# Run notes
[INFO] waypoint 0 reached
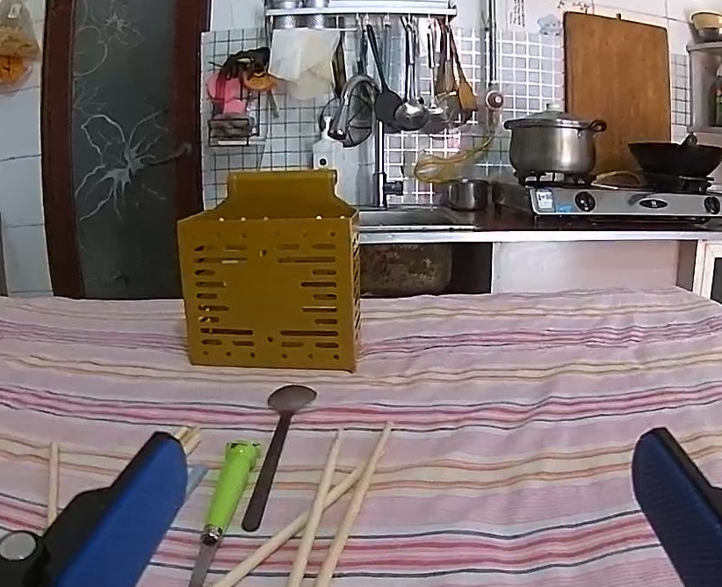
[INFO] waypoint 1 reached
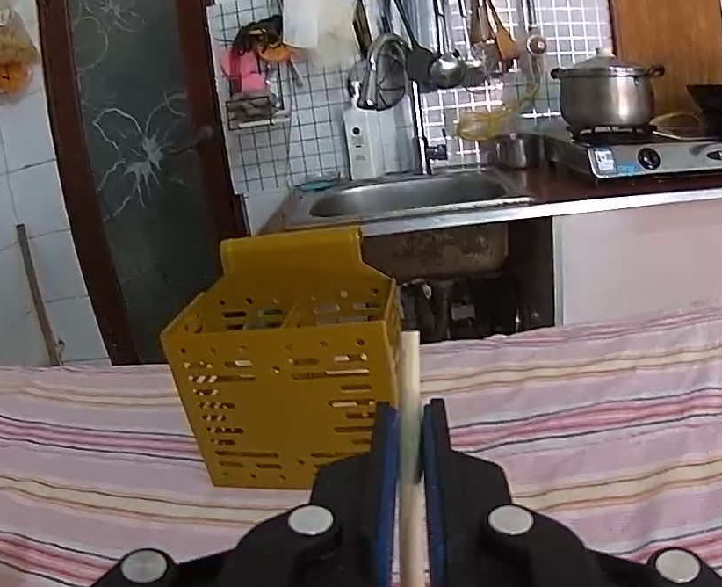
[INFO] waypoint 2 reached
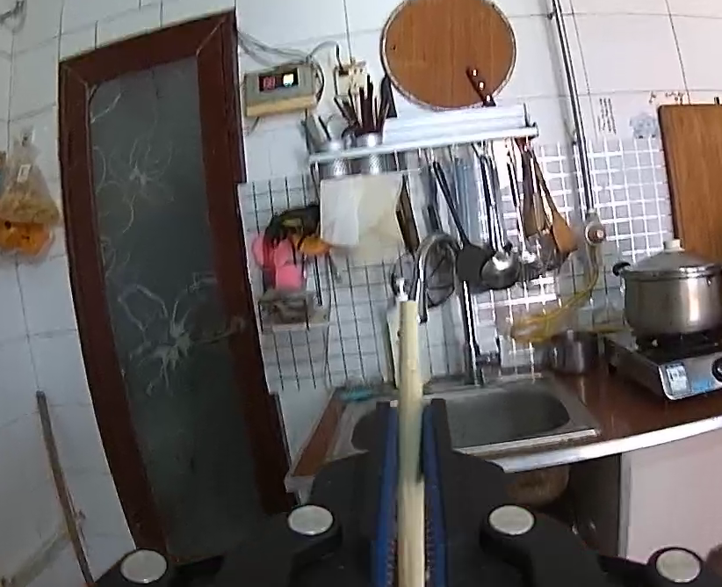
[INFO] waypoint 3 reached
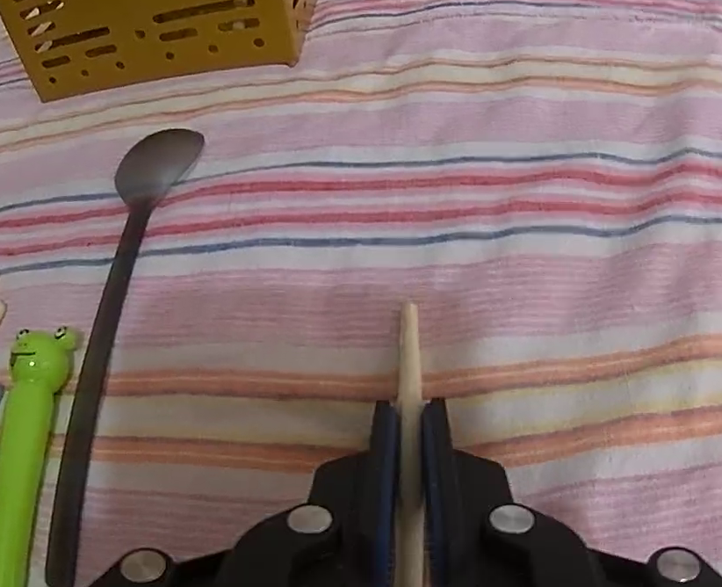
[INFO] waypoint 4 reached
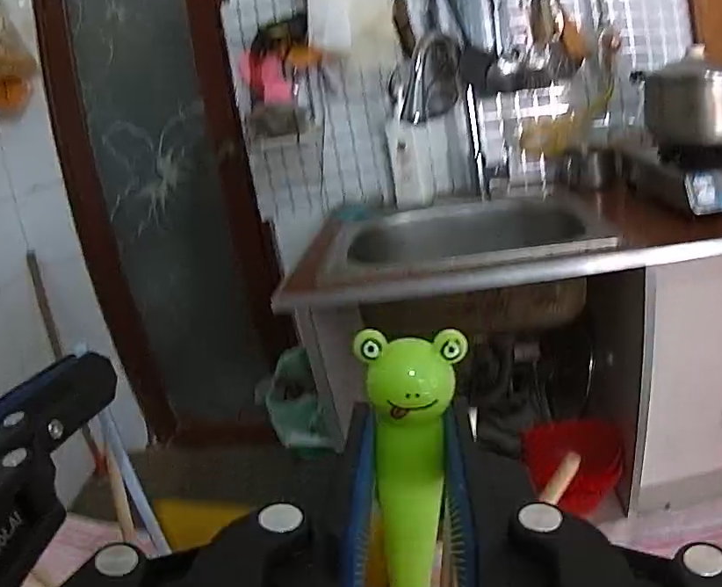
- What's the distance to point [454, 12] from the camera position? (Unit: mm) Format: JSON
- {"value_mm": 1113}
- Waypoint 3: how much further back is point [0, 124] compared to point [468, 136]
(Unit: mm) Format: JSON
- {"value_mm": 60}
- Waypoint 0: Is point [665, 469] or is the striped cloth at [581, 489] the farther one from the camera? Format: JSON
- {"value": "striped cloth at [581, 489]"}
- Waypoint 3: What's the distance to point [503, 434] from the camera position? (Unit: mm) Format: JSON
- {"value_mm": 119}
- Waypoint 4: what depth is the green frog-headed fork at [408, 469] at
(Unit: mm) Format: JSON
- {"value_mm": 111}
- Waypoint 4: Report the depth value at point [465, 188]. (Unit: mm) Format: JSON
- {"value_mm": 1287}
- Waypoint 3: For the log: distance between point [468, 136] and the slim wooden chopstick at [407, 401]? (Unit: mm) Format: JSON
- {"value_mm": 98}
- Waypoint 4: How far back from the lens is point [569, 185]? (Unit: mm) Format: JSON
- {"value_mm": 1197}
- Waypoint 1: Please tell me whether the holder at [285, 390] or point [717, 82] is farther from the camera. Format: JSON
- {"value": "point [717, 82]"}
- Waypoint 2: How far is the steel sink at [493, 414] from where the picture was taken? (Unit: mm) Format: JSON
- {"value_mm": 1127}
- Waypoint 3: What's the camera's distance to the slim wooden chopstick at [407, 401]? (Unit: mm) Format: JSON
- {"value_mm": 122}
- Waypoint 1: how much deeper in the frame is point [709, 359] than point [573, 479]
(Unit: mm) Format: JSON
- {"value_mm": 81}
